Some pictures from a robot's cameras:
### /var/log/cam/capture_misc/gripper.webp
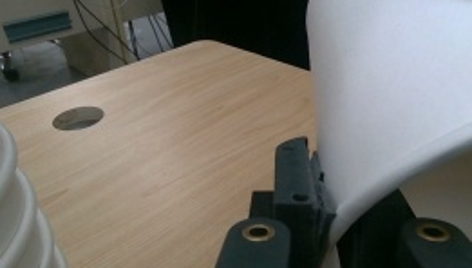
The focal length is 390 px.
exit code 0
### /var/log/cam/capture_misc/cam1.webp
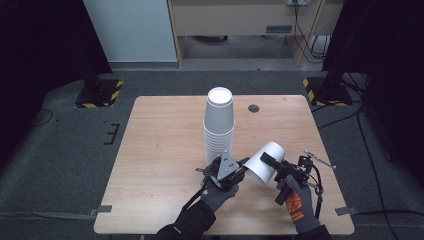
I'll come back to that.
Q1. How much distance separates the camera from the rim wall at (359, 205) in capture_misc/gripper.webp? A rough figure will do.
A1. 74 mm

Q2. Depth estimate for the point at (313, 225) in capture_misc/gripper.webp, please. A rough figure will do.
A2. 77 mm

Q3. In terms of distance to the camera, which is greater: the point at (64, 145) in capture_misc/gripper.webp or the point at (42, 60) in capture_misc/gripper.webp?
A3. The point at (42, 60) in capture_misc/gripper.webp

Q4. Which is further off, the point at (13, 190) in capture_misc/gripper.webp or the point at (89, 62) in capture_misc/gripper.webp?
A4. The point at (89, 62) in capture_misc/gripper.webp

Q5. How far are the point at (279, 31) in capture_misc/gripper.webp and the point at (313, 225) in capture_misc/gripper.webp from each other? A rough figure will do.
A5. 1324 mm

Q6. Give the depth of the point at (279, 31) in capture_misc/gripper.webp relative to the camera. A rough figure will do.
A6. 1342 mm

